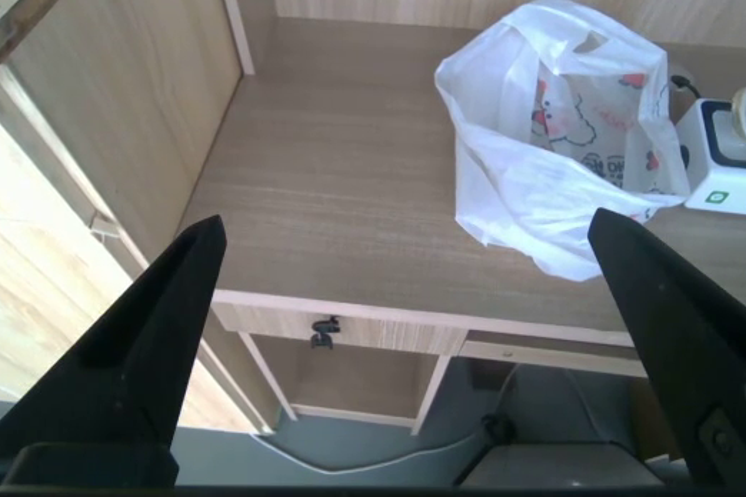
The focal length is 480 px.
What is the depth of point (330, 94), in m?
0.611
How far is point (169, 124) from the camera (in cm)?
45.3
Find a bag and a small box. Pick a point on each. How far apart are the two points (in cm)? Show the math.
Bag: pixel (553, 87), depth ≈ 59.0 cm
Small box: pixel (743, 173), depth ≈ 46.4 cm
Gap across the image ≈ 18.4 cm
Depth gap = 59.0 - 46.4 = 12.6 cm
Straight-line distance = √(gap across the image² + depth gap²) = √(18.4² + 12.6²) = 22.3 cm
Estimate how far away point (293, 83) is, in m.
0.624
